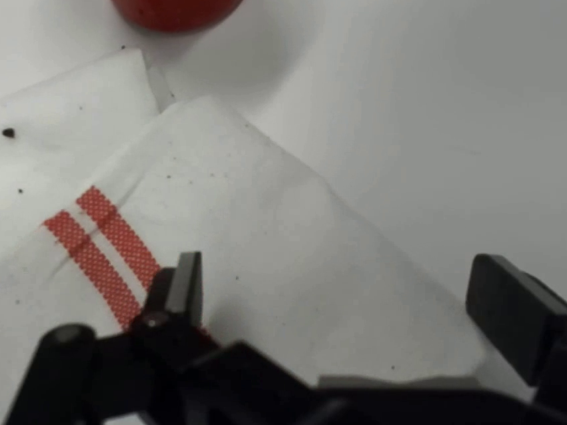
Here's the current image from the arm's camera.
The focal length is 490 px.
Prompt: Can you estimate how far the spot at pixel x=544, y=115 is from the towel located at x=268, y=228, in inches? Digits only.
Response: 5.1

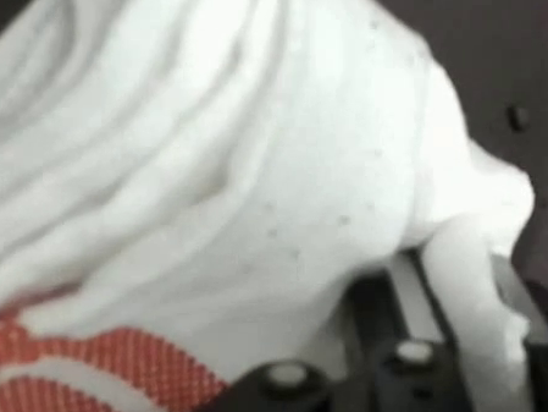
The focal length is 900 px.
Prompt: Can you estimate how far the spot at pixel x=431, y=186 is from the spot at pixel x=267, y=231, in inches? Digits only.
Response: 1.2

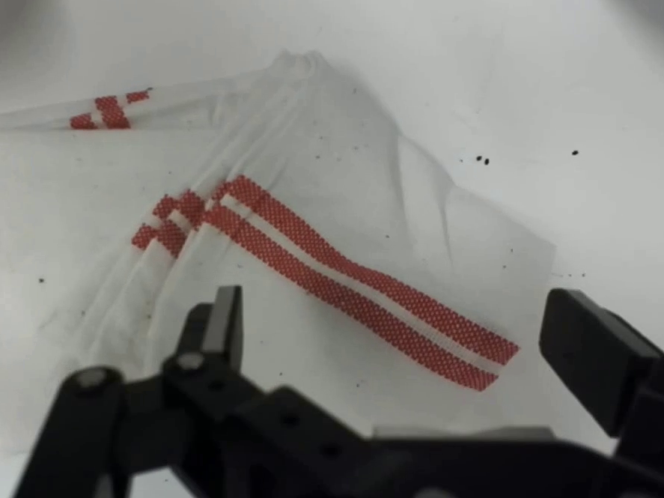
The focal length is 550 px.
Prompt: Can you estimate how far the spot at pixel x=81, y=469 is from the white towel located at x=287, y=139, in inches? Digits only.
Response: 7.6

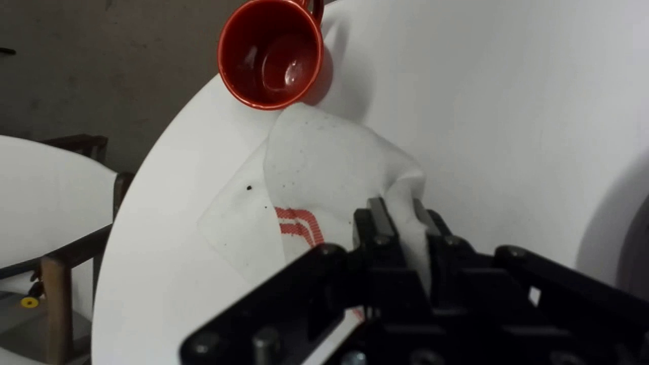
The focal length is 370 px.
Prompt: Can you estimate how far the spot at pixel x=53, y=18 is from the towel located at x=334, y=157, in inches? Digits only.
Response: 60.0

